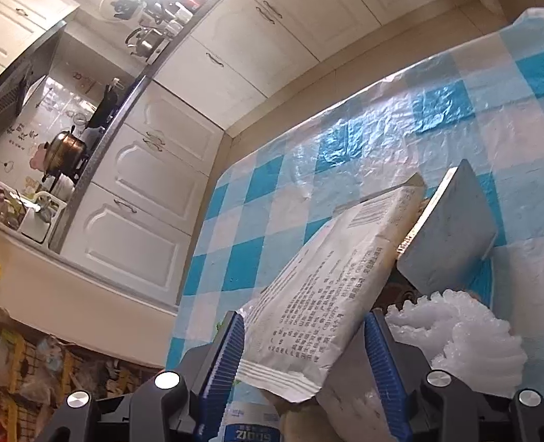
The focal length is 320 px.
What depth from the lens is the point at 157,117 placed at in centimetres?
176.0

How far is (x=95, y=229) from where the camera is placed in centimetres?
132.1

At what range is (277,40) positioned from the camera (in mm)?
1516

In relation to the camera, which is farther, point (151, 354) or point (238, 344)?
point (151, 354)

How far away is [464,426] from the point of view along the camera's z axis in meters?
0.050

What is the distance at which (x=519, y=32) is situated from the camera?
19.0cm

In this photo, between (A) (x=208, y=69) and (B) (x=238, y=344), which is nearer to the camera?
(B) (x=238, y=344)

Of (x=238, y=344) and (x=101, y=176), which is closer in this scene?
(x=238, y=344)

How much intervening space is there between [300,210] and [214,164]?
1.774 meters

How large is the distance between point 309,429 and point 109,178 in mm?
1574

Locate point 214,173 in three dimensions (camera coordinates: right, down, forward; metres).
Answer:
(-0.368, -0.302, 1.974)

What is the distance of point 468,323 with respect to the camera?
9.4 centimetres

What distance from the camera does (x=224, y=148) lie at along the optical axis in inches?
82.69

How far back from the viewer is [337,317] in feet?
0.389

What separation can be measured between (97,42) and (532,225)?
2606 mm

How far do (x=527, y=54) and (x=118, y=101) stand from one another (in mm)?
2106

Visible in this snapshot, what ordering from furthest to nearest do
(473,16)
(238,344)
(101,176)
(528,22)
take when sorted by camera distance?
(101,176) → (473,16) → (528,22) → (238,344)

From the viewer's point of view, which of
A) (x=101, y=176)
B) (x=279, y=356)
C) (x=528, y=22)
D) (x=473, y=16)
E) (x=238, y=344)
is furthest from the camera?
(x=101, y=176)

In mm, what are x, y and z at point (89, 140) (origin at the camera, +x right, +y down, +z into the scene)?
(-1132, -504, 1676)

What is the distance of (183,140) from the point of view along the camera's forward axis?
1.864 metres

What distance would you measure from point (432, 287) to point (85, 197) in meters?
1.540

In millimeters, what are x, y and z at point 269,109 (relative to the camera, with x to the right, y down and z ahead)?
(-26, -715, 1941)

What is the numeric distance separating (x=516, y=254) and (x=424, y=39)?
4.840ft
